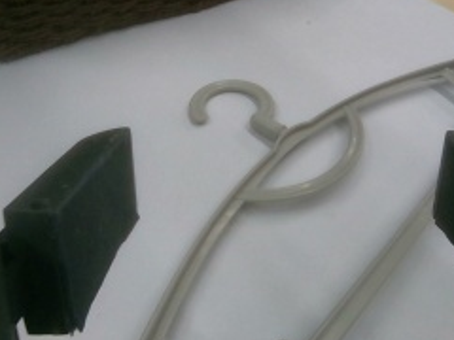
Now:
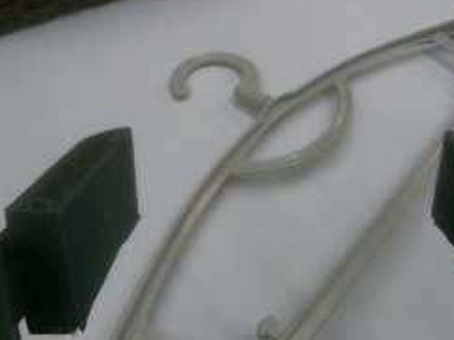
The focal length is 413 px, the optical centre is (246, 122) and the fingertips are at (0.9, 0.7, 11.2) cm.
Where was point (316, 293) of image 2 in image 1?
[328, 318]
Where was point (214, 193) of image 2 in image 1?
[230, 219]
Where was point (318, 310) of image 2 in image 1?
[330, 334]
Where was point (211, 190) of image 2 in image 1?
[227, 215]
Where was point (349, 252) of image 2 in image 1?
[358, 280]
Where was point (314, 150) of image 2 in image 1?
[327, 179]
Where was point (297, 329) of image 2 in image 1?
out of view
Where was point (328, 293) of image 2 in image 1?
[339, 320]
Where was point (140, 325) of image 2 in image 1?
out of view
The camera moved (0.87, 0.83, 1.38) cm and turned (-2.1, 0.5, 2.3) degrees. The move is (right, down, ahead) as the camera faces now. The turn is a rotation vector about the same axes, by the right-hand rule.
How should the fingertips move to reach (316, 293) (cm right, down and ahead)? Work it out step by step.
Same point in image 1: (328, 318)
Lens distortion: small
With the camera's turn undone = (328, 318) rotated by (2.1, -0.5, -2.3) degrees = (330, 296)
Disparity in x = 330 - 316 = 14 px
Pixels from centre = 330 - 246 = 84 px
Depth = (focal length × move right - pixels from centre × move ahead) / disparity = (413 × 0.87 - 84 × 1.38) / 14 = (359.31 - 115.92) / 14 = 243.39 / 14 = 17.4 cm
Right of the camera = (x - centre x) × depth / focal length = (316 - 246) × 17.4 / 413 = 2.9 cm
Down from the camera = (y - centre y) × depth / focal length = (293 - 122) × 17.4 / 413 = 7.2 cm
From the fingertips = (right, down, depth) - fingertips = (2.9, 7.2, 17.4) - (0.9, 0.7, 11.2) = (2.0, 6.5, 6.2) cm
Is that point where the fingertips would close? no
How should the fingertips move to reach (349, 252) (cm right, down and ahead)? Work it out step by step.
Same point in image 1: (358, 280)
Lens distortion: small
With the camera's turn undone = (358, 280) rotated by (2.1, -0.5, -2.3) degrees = (359, 258)
Disparity in x = 359 - 349 = 10 px
Pixels from centre = 359 - 246 = 113 px
Depth = (focal length × move right - pixels from centre × move ahead) / disparity = (413 × 0.87 - 113 × 1.38) / 10 = (359.31 - 155.94) / 10 = 203.37 / 10 = 20.3 cm
Right of the camera = (x - centre x) × depth / focal length = (349 - 246) × 20.3 / 413 = 5.1 cm
Down from the camera = (y - centre y) × depth / focal length = (252 - 122) × 20.3 / 413 = 6.4 cm
From the fingertips = (right, down, depth) - fingertips = (5.1, 6.4, 20.3) - (0.9, 0.7, 11.2) = (4.2, 5.7, 9.1) cm
Is that point where the fingertips would close? no
